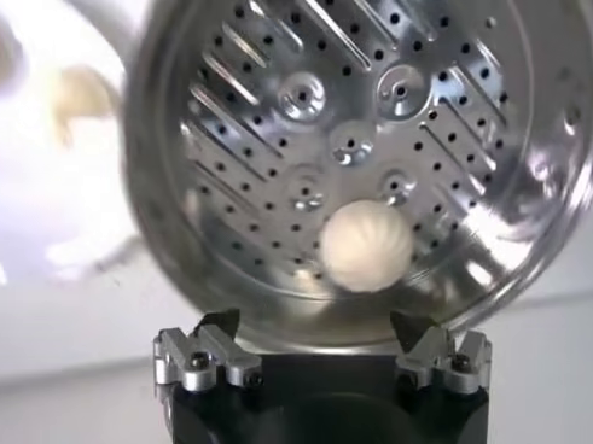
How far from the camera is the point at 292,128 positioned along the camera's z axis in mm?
296

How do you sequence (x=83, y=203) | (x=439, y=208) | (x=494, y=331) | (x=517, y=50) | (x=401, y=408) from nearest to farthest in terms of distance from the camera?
(x=401, y=408) → (x=517, y=50) → (x=439, y=208) → (x=83, y=203) → (x=494, y=331)

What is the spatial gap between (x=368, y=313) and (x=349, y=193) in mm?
100

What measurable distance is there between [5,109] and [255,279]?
311mm

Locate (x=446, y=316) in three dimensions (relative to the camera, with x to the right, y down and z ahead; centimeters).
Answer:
(11.4, 7.2, 29.9)

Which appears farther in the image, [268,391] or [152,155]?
[152,155]

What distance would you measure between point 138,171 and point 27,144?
265 millimetres

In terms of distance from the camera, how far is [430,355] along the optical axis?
15.9 cm

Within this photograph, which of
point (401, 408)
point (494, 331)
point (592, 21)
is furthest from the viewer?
point (494, 331)

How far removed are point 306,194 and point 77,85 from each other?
0.862ft

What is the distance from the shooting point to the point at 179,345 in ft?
0.53

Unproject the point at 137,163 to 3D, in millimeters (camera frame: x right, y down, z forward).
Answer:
(-94, -35, 233)

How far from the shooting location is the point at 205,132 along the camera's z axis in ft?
0.96

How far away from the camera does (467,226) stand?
33.4cm

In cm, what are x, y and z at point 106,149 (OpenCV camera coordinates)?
(-11.7, -4.5, 24.3)

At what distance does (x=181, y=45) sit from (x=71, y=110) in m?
0.21

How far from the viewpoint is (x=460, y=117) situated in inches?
11.84

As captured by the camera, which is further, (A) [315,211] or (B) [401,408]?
(A) [315,211]

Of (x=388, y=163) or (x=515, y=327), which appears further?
(x=515, y=327)

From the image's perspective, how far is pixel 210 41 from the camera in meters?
0.27

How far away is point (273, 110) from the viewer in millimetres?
289

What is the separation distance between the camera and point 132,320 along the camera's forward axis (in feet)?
1.71

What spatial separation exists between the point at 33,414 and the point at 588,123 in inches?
25.63
